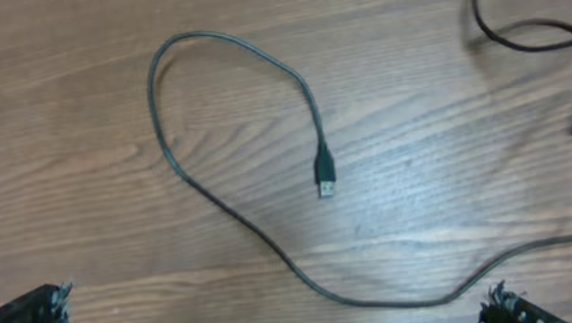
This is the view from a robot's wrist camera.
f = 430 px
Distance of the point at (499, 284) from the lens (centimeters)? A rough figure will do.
36 cm.
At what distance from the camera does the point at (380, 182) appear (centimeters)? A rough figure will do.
38 cm.
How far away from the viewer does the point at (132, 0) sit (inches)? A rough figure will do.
17 in.
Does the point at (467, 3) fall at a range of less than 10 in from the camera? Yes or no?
No.
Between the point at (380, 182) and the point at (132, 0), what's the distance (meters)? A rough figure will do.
0.31 m.
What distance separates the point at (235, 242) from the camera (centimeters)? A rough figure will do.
38 cm.
